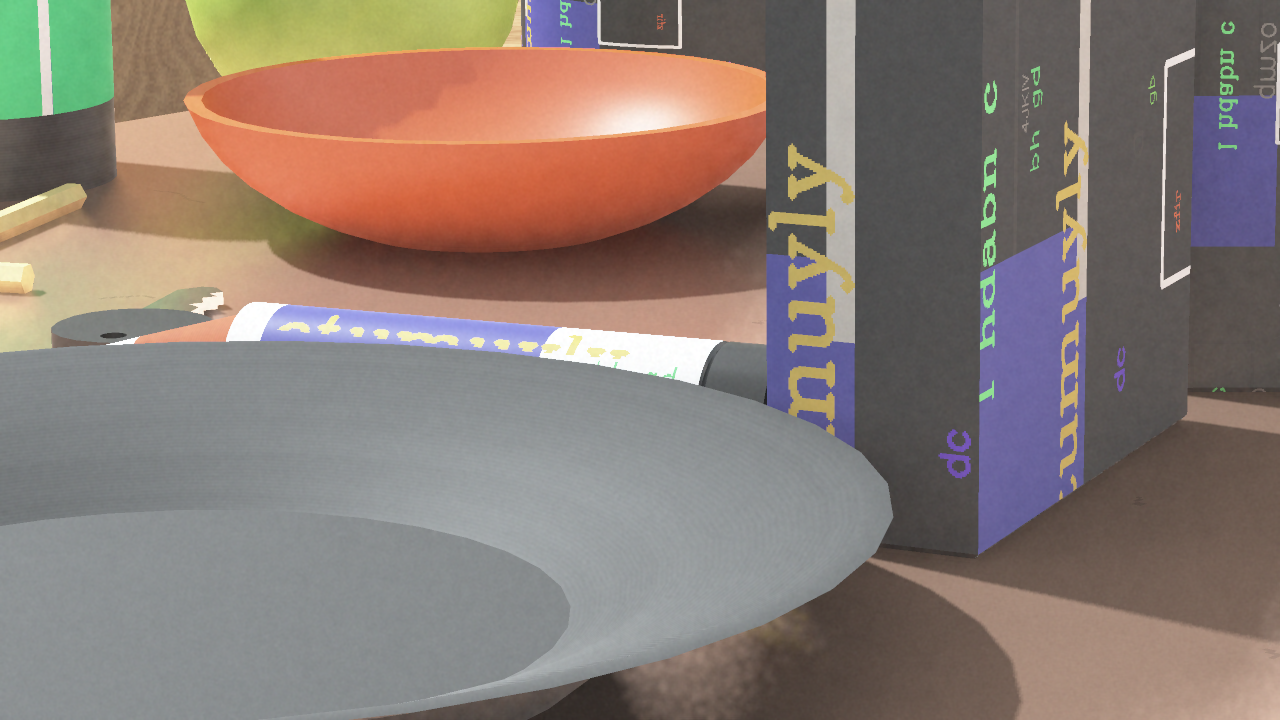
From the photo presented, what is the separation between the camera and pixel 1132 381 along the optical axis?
1.726ft

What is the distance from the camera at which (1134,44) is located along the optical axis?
0.514m

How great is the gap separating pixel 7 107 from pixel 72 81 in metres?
0.014

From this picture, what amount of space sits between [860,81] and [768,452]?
0.150 ft

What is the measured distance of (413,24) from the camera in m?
0.759

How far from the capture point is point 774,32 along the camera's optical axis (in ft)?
1.568

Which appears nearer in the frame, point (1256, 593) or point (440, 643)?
point (440, 643)

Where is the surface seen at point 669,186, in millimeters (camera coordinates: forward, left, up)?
(654, -5, 29)

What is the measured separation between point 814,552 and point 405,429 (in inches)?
3.51

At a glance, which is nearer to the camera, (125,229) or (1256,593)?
(1256,593)

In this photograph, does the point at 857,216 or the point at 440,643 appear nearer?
the point at 440,643

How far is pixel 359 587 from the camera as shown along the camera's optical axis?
1.502 feet

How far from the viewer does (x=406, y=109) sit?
28.57 inches

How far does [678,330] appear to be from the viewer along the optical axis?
60.7cm

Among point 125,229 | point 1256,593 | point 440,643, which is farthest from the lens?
point 125,229

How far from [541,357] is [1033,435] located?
2.57 inches

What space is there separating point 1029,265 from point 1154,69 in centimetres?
4.9

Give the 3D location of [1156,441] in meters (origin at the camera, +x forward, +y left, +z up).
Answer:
(0.537, -0.070, -0.011)

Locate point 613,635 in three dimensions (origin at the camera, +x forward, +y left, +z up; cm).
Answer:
(41.9, 0.3, -2.9)

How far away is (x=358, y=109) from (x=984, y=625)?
292 mm

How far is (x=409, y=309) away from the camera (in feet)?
2.047

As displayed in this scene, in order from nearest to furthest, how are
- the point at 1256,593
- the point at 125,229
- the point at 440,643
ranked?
the point at 440,643, the point at 1256,593, the point at 125,229

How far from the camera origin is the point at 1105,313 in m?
0.514
